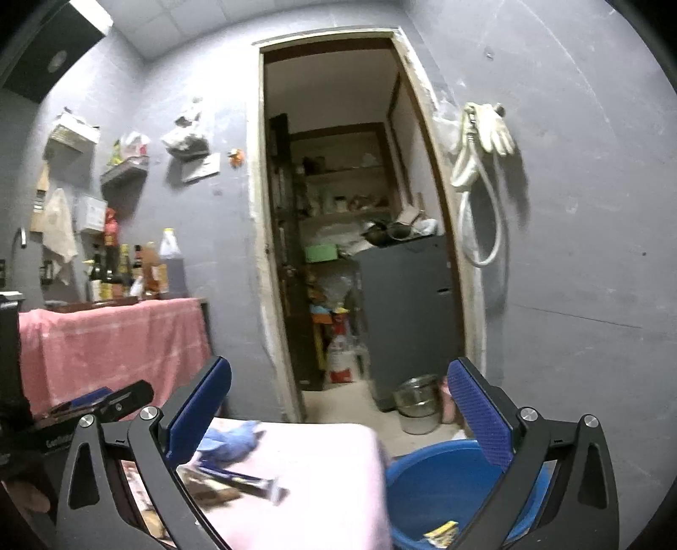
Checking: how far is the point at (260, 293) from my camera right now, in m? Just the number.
0.867
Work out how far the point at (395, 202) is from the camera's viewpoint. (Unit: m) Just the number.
2.077
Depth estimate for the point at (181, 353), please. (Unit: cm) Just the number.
63.5
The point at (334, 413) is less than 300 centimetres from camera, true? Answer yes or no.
yes
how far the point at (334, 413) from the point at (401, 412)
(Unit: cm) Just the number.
47.1
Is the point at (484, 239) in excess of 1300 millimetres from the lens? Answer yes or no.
no
